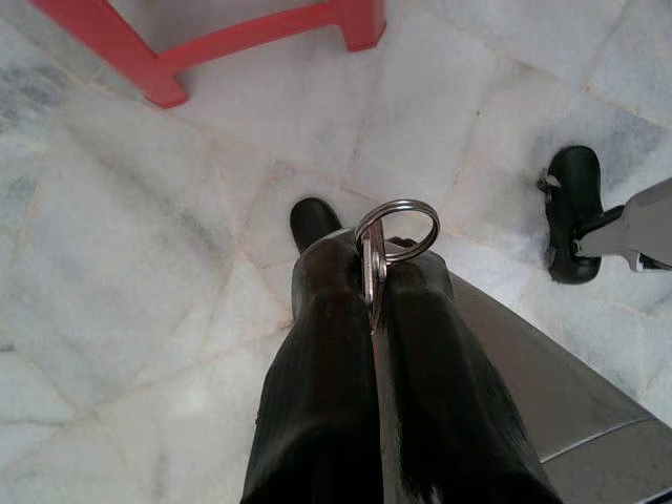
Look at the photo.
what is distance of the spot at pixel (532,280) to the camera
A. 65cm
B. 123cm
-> A
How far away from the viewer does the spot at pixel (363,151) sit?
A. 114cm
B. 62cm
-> B
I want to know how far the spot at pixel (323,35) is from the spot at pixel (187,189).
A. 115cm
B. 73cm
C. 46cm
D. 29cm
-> D
